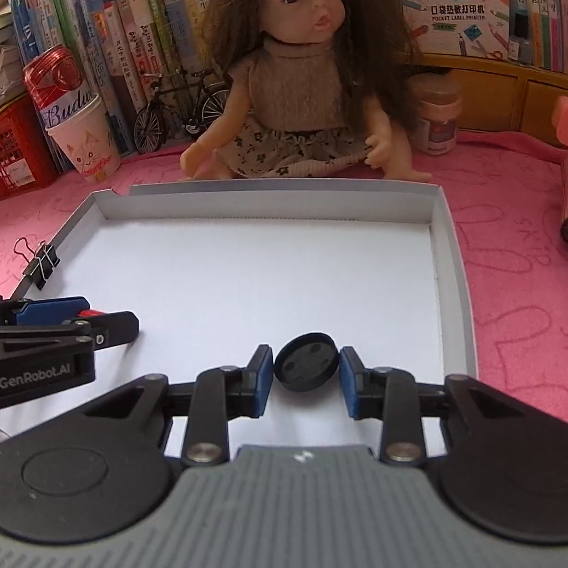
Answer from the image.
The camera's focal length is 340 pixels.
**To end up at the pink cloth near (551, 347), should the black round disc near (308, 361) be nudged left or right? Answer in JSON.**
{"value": "right"}

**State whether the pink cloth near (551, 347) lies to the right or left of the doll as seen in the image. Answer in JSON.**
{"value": "right"}

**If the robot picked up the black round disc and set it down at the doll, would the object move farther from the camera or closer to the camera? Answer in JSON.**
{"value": "farther"}

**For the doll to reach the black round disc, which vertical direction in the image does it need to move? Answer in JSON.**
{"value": "down"}

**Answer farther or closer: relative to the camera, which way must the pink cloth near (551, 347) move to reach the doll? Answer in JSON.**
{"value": "farther"}

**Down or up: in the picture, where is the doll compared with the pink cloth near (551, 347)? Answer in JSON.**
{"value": "up"}

